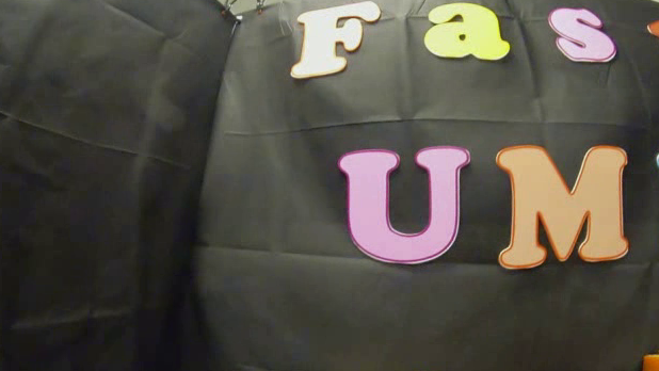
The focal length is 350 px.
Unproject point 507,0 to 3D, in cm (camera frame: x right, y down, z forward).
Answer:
(51.9, -64.3, 75.7)

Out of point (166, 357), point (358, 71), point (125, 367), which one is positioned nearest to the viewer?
point (125, 367)

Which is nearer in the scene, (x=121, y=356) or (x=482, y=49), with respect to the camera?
(x=121, y=356)

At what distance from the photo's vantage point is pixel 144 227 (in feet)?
2.325

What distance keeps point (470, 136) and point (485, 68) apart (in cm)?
22.5

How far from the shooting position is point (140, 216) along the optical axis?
2.294 ft

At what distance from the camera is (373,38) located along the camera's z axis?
0.907 meters

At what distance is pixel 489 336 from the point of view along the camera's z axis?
0.621 m

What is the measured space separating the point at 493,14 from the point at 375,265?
85.9cm

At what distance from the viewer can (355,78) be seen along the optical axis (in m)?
0.899

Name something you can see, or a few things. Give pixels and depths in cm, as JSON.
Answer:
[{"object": "black cloth wall", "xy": [49, 206], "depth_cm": 46.4}]

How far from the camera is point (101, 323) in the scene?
1.705 ft

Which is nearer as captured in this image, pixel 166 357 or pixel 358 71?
pixel 166 357

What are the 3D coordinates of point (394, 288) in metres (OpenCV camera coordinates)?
(0.149, 0.264, 0.727)

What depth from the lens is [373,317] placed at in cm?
72.6

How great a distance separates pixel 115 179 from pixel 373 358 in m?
0.759

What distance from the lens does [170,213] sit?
80.4 cm

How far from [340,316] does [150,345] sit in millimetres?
480
